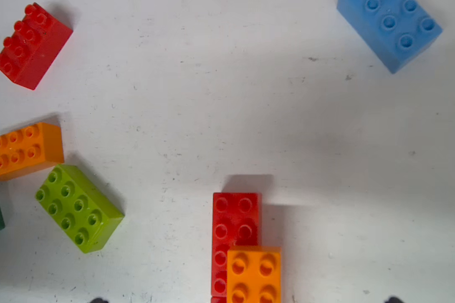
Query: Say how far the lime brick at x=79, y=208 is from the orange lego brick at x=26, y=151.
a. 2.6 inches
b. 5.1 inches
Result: a.
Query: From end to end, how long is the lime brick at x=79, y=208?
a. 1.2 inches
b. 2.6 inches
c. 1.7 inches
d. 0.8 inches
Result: b.
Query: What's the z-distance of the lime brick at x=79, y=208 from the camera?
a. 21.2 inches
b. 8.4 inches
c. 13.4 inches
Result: b.
